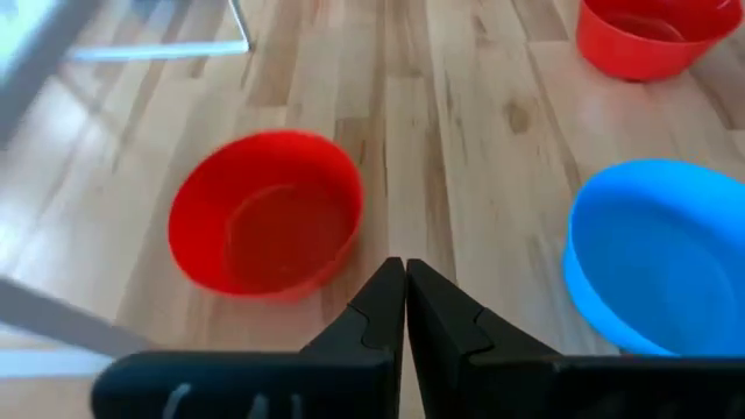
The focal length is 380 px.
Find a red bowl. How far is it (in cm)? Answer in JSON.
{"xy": [265, 210], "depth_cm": 27.9}
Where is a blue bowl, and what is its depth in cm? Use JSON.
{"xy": [658, 250], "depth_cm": 24.1}
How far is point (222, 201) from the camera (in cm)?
26.6
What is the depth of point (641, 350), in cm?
18.9
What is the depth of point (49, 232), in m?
0.28
